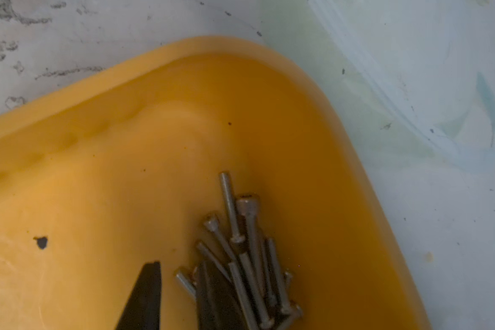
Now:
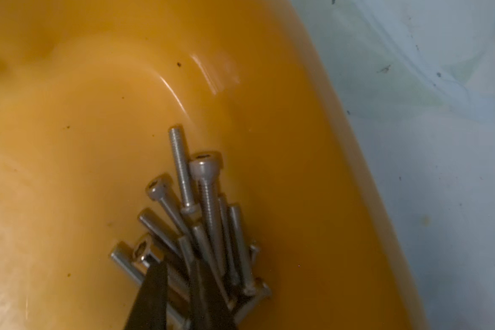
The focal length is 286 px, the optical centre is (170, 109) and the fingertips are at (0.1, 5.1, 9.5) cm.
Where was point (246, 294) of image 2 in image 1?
[283, 313]
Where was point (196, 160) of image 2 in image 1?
[241, 199]
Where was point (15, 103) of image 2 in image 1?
[108, 151]
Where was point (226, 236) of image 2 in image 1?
[265, 264]
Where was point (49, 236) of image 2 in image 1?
[126, 259]
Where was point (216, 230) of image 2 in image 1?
[257, 258]
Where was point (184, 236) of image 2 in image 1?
[233, 262]
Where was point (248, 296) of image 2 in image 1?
[284, 315]
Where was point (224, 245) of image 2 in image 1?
[263, 271]
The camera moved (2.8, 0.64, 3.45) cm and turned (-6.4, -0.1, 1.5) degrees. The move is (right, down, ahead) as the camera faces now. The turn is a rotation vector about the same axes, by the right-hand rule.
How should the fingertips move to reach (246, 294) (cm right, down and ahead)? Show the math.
In image 1: (283, 313)
Lens distortion: small
Corrected for the turn = (283, 313) rotated by (6.4, 0.1, -1.5) degrees = (280, 266)
Parallax in x = 280 - 246 = 34 px
Pixels from centre = 280 - 170 = 110 px
Depth = (focal length * move right - pixels from centre * move ahead) / parallax = (286 * 2.8 - 110 * 3.45) / 34 = (800.8 - 379.5) / 34 = 421.3 / 34 = 12.4 cm
Right of the camera ~ 3.3 cm
Down from the camera ~ 7.5 cm
Offset = (right, down, depth) - fingertips = (3.3, 7.5, 12.4) - (0.1, 5.1, 9.5) = (3.2, 2.4, 2.9) cm
Between the fingers? no
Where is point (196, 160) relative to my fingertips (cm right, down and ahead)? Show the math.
In image 1: (241, 199)
Lens distortion: small
Corrected for the turn = (241, 199) rotated by (6.4, 0.1, -1.5) degrees = (241, 163)
Parallax in x = 241 - 196 = 45 px
Pixels from centre = 241 - 170 = 71 px
Depth = (focal length * move right - pixels from centre * move ahead) / parallax = (286 * 2.8 - 71 * 3.45) / 45 = (800.8 - 244.95) / 45 = 555.85 / 45 = 12.4 cm
Right of the camera = (x - centre x) * depth / focal length = (196 - 170) * 12.4 / 286 = 1.1 cm
Down from the camera = (y - centre y) * depth / focal length = (160 - 109) * 12.4 / 286 = 2.2 cm
Offset = (right, down, depth) - fingertips = (1.1, 2.2, 12.4) - (0.1, 5.1, 9.5) = (1.0, -2.9, 2.9) cm
Between the fingers? no
